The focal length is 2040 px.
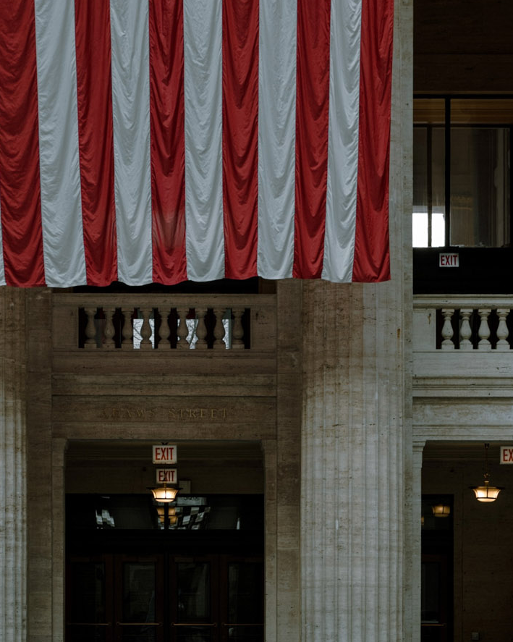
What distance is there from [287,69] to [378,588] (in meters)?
5.42

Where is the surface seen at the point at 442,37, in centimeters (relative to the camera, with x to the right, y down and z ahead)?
(270, -412, 2964)

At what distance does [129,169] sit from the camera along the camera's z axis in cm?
1985

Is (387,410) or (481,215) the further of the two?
(481,215)

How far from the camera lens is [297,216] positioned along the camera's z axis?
65.3ft

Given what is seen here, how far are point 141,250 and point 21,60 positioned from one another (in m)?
2.22

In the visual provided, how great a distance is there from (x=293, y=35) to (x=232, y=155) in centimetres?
132

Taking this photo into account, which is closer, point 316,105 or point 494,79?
point 316,105

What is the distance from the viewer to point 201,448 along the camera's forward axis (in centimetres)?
2419

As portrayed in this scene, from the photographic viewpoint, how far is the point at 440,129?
30.1m

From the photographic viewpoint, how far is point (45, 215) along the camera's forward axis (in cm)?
1986

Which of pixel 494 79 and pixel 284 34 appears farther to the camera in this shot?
pixel 494 79

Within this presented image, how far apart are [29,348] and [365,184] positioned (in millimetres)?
4613

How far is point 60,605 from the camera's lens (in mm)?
22507

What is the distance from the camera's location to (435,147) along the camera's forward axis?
99.0 ft

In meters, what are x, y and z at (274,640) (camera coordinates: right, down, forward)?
(0.19, 3.46, 22.50)

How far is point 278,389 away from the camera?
74.6 ft

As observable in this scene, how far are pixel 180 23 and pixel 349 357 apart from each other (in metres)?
3.92

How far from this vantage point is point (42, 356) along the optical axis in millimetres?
22494

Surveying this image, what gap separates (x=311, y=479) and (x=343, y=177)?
3333mm

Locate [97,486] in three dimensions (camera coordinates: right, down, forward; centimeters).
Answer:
(-204, 211, 2632)
